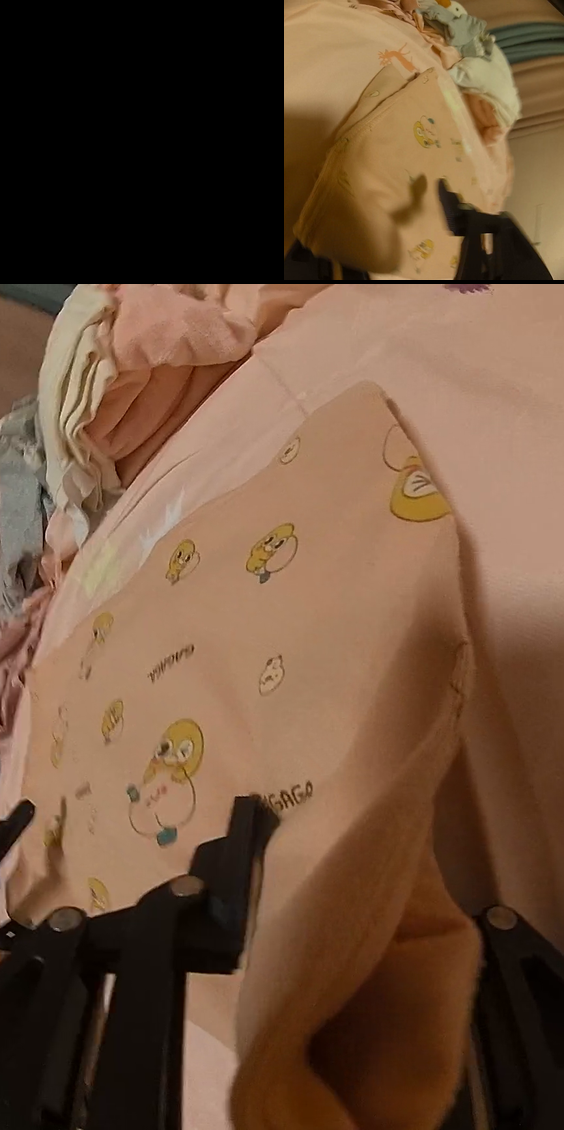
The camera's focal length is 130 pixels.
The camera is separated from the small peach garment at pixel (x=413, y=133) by 5.7 inches.
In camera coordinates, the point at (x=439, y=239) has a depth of 5.4 inches.
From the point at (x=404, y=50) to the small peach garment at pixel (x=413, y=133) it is 5.4 inches.
